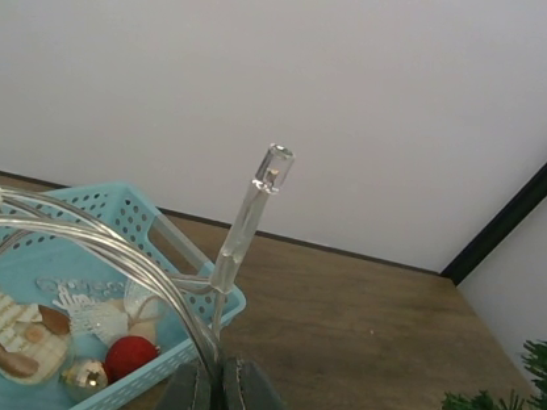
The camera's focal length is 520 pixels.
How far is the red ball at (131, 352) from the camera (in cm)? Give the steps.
True span ≈ 4.3 cm
Endpoints: (106, 367), (149, 342)
Span in the image = √((149 − 106)² + (367 − 342)²) = 50 px
Depth = focal length × true span / span in the image = 520 × 4.3 / 50 = 44.7 cm
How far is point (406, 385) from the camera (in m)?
0.676
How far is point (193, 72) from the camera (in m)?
0.652
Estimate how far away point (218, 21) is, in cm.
61.8
